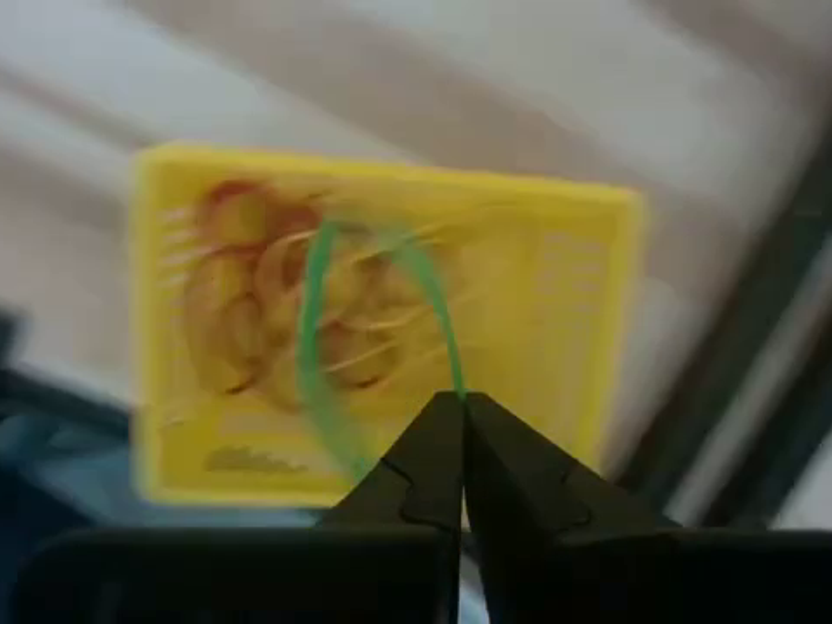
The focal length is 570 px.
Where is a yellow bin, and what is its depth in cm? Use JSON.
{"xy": [579, 330], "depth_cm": 20.7}
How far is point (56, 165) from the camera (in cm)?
20.7
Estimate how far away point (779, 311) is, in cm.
24.0
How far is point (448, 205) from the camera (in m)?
0.22
